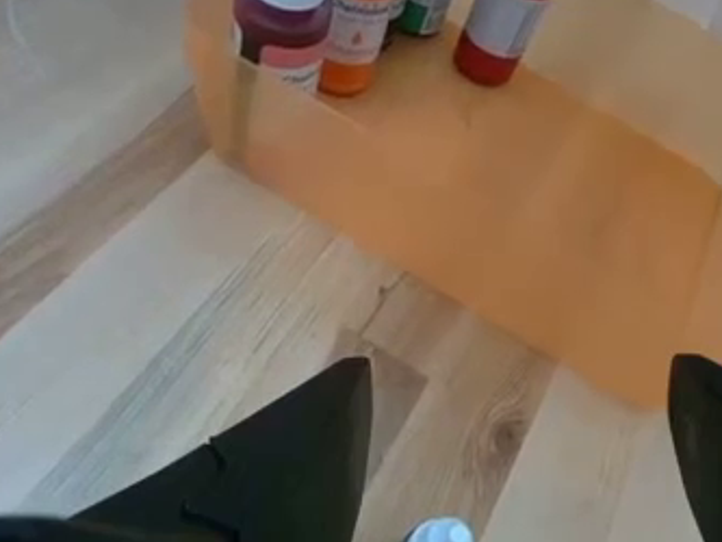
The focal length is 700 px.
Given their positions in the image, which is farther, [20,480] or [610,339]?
[610,339]

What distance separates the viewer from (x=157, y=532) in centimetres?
6.1

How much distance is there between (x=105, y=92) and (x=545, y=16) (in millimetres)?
220

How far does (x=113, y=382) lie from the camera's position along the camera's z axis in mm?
249

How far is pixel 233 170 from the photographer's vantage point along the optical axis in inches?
12.12

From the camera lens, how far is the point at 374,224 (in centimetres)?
28.5

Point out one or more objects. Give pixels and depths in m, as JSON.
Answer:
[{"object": "flat orange mat", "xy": [632, 222], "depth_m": 0.344}]

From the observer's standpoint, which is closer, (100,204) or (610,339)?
(610,339)

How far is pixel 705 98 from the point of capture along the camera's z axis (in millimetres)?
352

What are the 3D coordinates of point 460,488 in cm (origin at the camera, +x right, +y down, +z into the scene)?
(3.7, 7.9, 25.2)

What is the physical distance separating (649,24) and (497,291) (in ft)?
0.580

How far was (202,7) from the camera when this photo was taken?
262 millimetres

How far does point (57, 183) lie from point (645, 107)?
0.292 metres

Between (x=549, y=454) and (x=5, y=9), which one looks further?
(x=5, y=9)

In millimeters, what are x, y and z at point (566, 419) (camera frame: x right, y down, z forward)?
(84, 60, 276)

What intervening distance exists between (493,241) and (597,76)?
0.582 ft

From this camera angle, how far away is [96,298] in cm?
26.4

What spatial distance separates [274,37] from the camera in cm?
25.0
